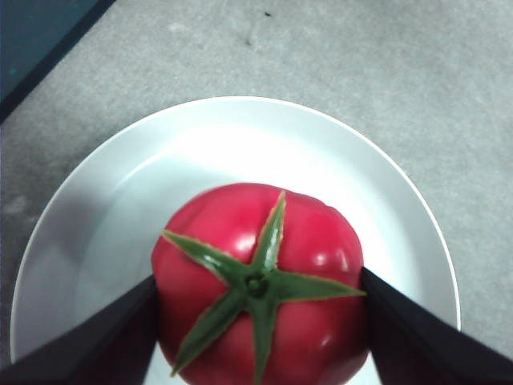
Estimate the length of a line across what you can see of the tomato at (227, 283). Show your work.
Real size ≈ 5.9 cm
Edge pixels: (156, 283), (360, 283)
Size in the image = 360 - 156 = 204 px
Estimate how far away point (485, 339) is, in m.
0.181
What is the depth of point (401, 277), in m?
0.179
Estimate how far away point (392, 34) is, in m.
0.228
